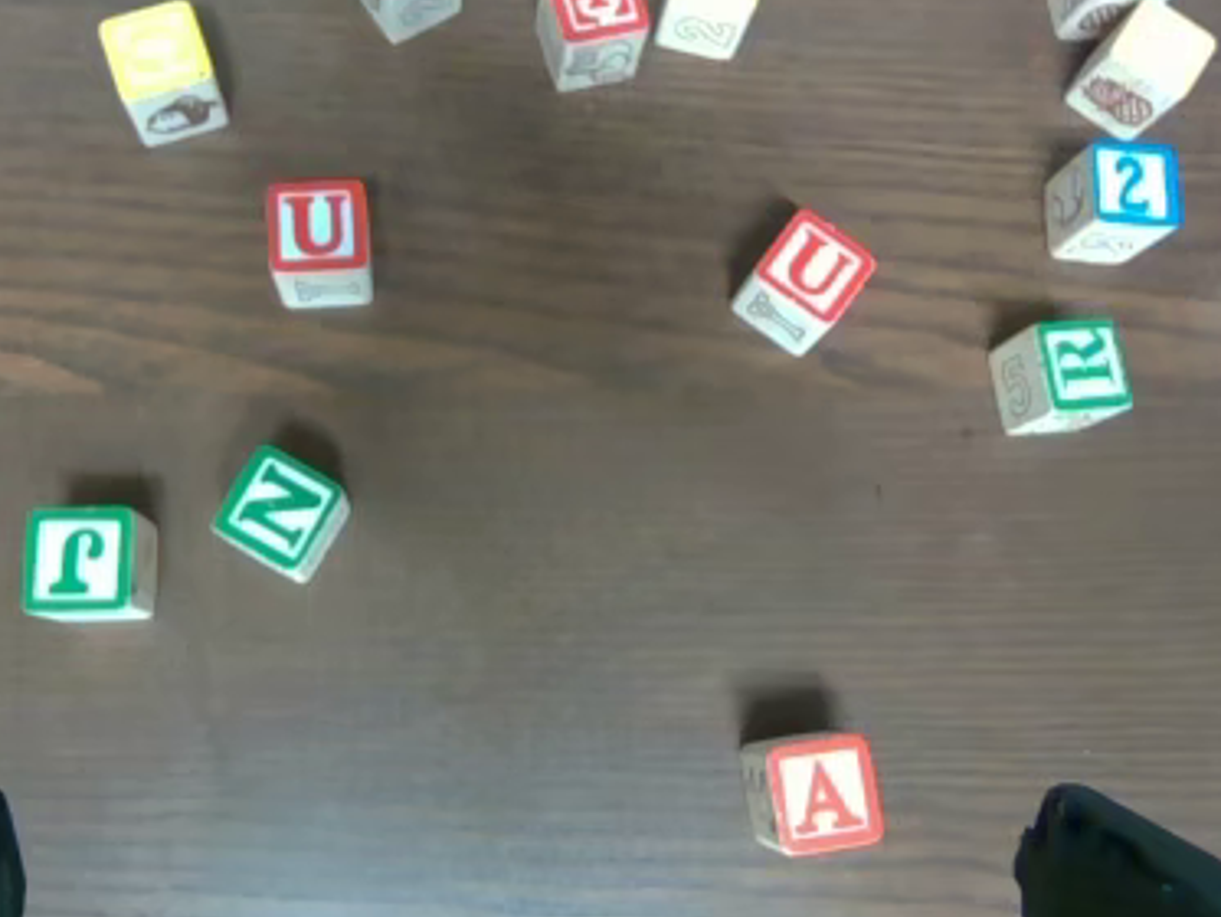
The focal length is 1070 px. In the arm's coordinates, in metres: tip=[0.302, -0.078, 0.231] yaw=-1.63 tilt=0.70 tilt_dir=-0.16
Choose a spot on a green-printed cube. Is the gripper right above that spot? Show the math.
Green-printed cube: at (283, 519)
Spot straight below the gripper: (436, 768)
Offset right in the image ≈ -0.047 m
Offset up in the image ≈ 0.070 m
Image right, in the arm's axes = (cos(yaw), sin(yaw)) = (cos(-1.63), sin(-1.63)) = (-0.059, -0.998)
Image up, in the arm's axes = (-sin(yaw), cos(yaw)) = (0.998, -0.059)
Move = offset right × image right + offset up × image up = -0.047 × (-0.059, -0.998) + 0.070 × (0.998, -0.059) = (0.073, 0.043) m
New position = tip + move = (0.302, -0.078) + (0.073, 0.043) = (0.375, -0.035) m
Length of the move = √(0.073² + 0.043²) = 0.085 m
Lined up (within 0.02 m)? 0.085 ≥ 0.02, so no
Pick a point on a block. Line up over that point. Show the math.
Block: at (813, 273)
Spot straight below the gripper: (436, 768)
Offset right in the image ≈ 0.114 m
Offset up in the image ≈ 0.154 m
Image right, in the arm's axes = (cos(yaw), sin(yaw)) = (cos(-1.63), sin(-1.63)) = (-0.059, -0.998)
Image up, in the arm's axes = (-sin(yaw), cos(yaw)) = (0.998, -0.059)
Move = offset right × image right + offset up × image up = 0.114 × (-0.059, -0.998) + 0.154 × (0.998, -0.059) = (0.147, -0.123) m
New position = tip + move = (0.302, -0.078) + (0.147, -0.123) = (0.449, -0.201) m
Length of the move = √(0.147² + (-0.123)²) = 0.192 m
Lined up before moving (within 0.02 m)? 0.192 ≥ 0.02, so no
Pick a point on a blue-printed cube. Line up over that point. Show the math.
Blue-printed cube: at (1111, 194)
Spot straight below the gripper: (436, 768)
Offset right in the image ≈ 0.217 m
Offset up in the image ≈ 0.186 m
Image right, in the arm's axes = (cos(yaw), sin(yaw)) = (cos(-1.63), sin(-1.63)) = (-0.059, -0.998)
Image up, in the arm's axes = (-sin(yaw), cos(yaw)) = (0.998, -0.059)
Move = offset right × image right + offset up × image up = 0.217 × (-0.059, -0.998) + 0.186 × (0.998, -0.059) = (0.173, -0.228) m
New position = tip + move = (0.302, -0.078) + (0.173, -0.228) = (0.475, -0.306) m
Length of the move = √(0.173² + (-0.228)²) = 0.286 m
Lined up before moving (within 0.02 m)? 0.286 ≥ 0.02, so no
